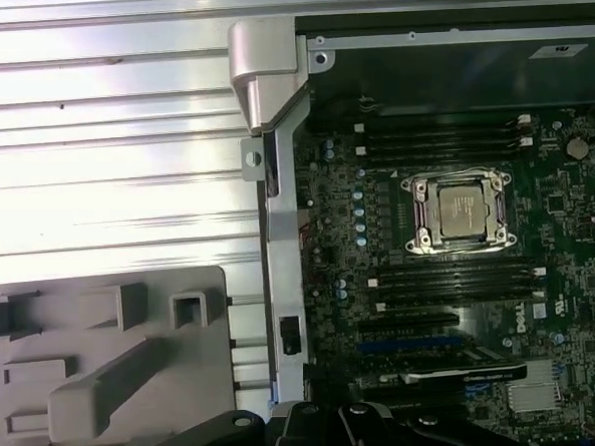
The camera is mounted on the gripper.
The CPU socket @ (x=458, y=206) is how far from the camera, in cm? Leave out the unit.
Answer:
35.3
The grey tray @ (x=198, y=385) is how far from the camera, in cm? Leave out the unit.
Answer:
36.1
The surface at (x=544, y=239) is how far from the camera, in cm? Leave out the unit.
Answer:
35.9
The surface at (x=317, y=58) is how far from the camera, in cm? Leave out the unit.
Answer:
21.5
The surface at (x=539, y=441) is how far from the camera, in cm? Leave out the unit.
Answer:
35.0
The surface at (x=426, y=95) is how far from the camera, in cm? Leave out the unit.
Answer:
32.4
